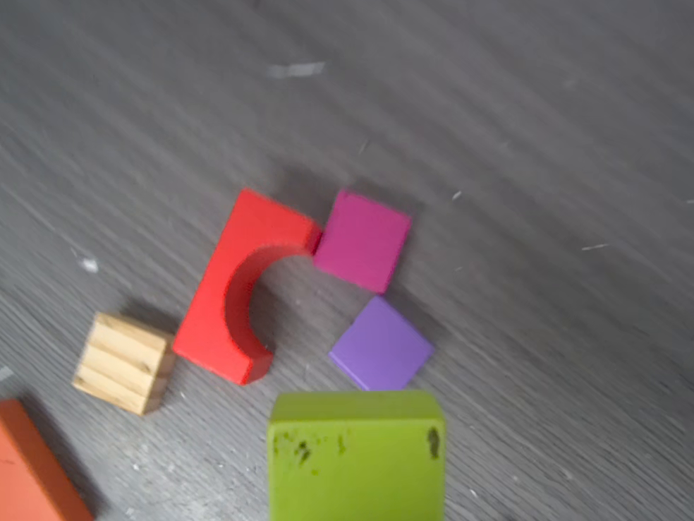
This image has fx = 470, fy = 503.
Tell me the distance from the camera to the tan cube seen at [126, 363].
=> 18.3 centimeters
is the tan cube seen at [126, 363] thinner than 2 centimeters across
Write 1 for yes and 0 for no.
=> 0
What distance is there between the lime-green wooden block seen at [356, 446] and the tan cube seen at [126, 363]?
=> 14.0 centimeters
